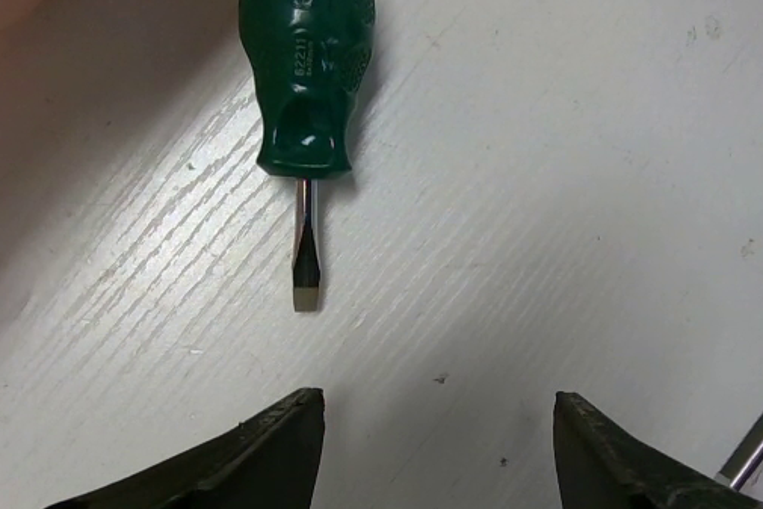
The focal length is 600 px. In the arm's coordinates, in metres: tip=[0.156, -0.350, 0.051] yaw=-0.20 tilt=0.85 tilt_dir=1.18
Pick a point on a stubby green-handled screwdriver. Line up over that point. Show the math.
Stubby green-handled screwdriver: at (305, 18)
Spot straight below the gripper: (415, 385)
Gap right in the picture ~ -0.031 m
Gap up in the picture ~ 0.094 m
Picture right, in the arm's axes = (cos(yaw), sin(yaw)) = (cos(-0.20), sin(-0.20)) = (0.980, -0.199)
Picture up, in the arm's axes = (-sin(yaw), cos(yaw)) = (0.199, 0.980)
Move = gap right * picture right + gap up * picture up = -0.031 * (0.980, -0.199) + 0.094 * (0.199, 0.980) = (-0.012, 0.098) m
Goal = tip + move = (0.156, -0.350) + (-0.012, 0.098) = (0.144, -0.252) m
Distance to move = sqrt((-0.012)**2 + 0.098**2) = 0.099 m
Lined up to begin with (within 0.02 m)? 0.099 >= 0.02, so no
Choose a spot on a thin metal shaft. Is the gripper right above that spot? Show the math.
Thin metal shaft: at (305, 233)
Spot straight below the gripper: (415, 385)
Gap right in the picture ~ -0.033 m
Gap up in the picture ~ 0.045 m
Picture right, in the arm's axes = (cos(yaw), sin(yaw)) = (cos(-0.20), sin(-0.20)) = (0.980, -0.199)
Picture up, in the arm's axes = (-sin(yaw), cos(yaw)) = (0.199, 0.980)
Move = gap right * picture right + gap up * picture up = -0.033 * (0.980, -0.199) + 0.045 * (0.199, 0.980) = (-0.023, 0.051) m
Goal = tip + move = (0.156, -0.350) + (-0.023, 0.051) = (0.133, -0.299) m
Distance to move = sqrt((-0.023)**2 + 0.051**2) = 0.056 m
Lined up (within 0.02 m)? 0.056 >= 0.02, so no
